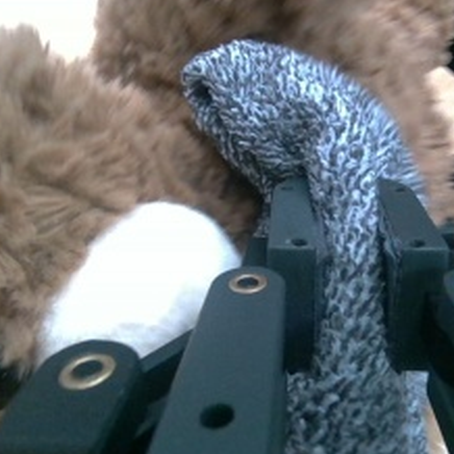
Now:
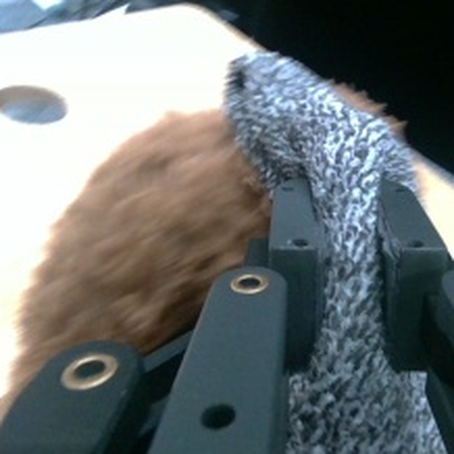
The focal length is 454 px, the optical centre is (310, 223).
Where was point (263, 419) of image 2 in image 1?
on the gripper
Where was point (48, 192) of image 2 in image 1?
[79, 18]
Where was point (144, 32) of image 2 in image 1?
out of view
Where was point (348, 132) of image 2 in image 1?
moved
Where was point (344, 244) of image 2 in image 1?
moved
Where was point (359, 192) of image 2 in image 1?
moved
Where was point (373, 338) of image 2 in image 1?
moved
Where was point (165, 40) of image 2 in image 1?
out of view
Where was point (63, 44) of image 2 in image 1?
out of view
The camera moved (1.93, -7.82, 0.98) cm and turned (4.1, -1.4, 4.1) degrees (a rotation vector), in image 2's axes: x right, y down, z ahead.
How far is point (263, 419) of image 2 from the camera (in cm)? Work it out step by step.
Same point in image 1: it moves with the camera, so can't triangulate
Depth ≈ 5.0 cm
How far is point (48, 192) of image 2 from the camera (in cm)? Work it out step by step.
Same point in image 1: (79, 18)
Lens distortion: small
Without the rotation = (79, 18) rotated by (-4.1, 1.4, -4.1) degrees = (87, 74)
Parallax in y = 74 − 192 = -118 px
Pixels from centre = 74 − 223 = -149 px
Depth = (focal length × move down − pixels from centre × move ahead) / parallax = (454 × (-7.82) − (-149) × 0.98) / (-118) = (-3550.28 − (-146.02)) / (-118) = -3404.26 / (-118) = 28.8 cm
